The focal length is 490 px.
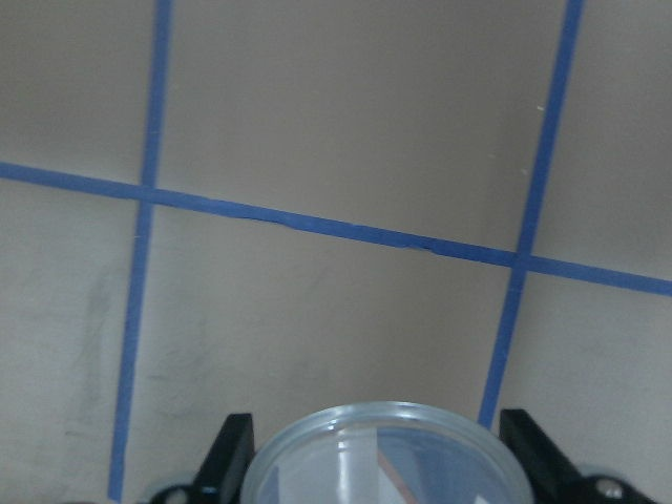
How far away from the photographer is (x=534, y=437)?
0.13 m

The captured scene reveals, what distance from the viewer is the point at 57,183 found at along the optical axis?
30.0 centimetres

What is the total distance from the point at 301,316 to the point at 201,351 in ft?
0.23

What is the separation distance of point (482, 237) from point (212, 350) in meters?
0.19

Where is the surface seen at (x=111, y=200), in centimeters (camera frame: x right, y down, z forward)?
(-13.9, -3.3, 30.1)

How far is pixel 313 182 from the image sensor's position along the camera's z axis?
0.30 meters

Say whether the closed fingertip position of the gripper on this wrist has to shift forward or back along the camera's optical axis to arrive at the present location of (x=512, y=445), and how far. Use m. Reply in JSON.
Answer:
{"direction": "back", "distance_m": 0.022}

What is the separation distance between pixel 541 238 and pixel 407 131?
106 mm

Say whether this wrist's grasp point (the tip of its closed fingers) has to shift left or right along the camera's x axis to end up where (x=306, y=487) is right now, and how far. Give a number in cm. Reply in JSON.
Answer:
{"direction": "left", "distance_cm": 2.2}

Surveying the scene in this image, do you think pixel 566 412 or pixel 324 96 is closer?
pixel 324 96

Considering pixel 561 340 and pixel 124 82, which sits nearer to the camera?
pixel 124 82

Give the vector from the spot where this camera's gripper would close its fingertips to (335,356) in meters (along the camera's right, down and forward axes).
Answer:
(-0.013, 0.009, 0.155)

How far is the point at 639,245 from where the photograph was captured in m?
0.30

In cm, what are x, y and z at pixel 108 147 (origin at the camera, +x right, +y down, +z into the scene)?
(-13.9, -6.5, 29.6)

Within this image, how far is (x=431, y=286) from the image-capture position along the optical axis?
308 mm

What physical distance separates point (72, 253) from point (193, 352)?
0.10 m

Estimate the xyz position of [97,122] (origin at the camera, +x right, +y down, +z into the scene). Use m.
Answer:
(-0.145, -0.080, 0.294)

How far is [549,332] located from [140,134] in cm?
28.3

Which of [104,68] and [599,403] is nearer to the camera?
[104,68]

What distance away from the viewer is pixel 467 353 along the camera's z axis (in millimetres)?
314

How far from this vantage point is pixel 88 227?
304 millimetres

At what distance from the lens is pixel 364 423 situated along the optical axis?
0.527ft

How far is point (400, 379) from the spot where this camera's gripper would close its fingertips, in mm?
162

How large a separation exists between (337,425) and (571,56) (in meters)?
0.25

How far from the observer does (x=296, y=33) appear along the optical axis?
0.935 ft
